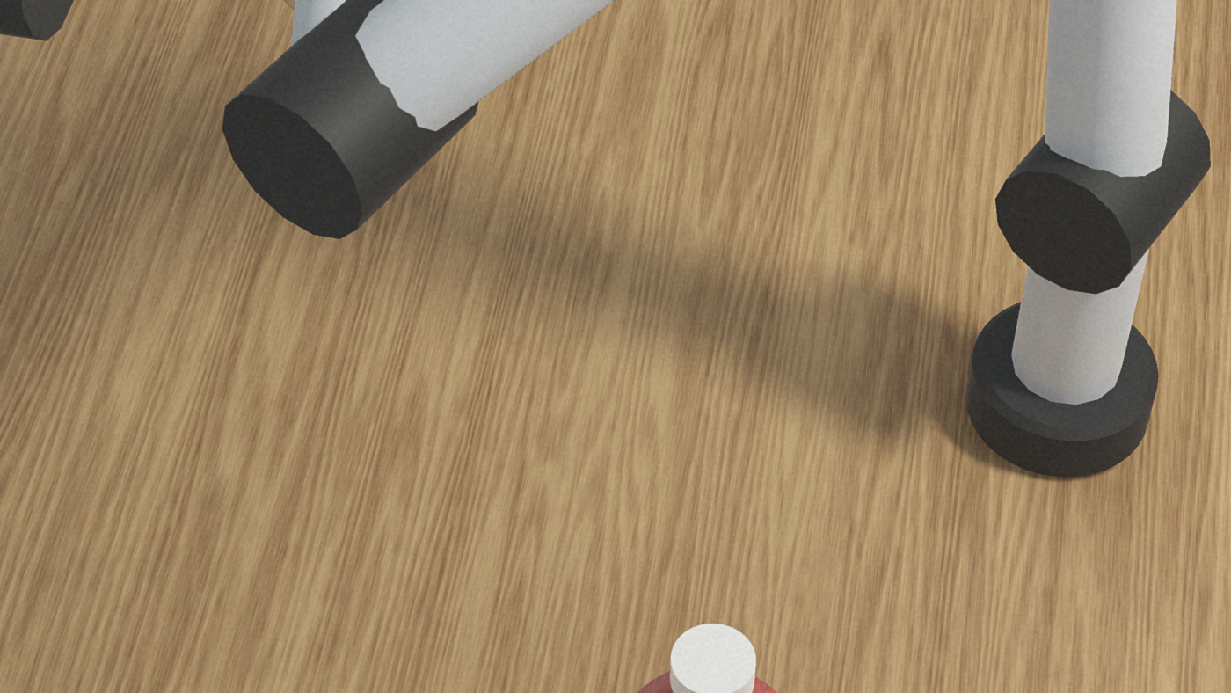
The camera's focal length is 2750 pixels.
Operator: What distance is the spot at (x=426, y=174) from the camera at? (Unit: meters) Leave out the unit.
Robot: 1.36
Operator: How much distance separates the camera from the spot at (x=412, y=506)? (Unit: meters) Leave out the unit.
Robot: 1.23
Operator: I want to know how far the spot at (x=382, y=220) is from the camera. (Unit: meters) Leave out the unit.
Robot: 1.34
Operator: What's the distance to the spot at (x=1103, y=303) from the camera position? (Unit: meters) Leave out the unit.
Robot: 1.17
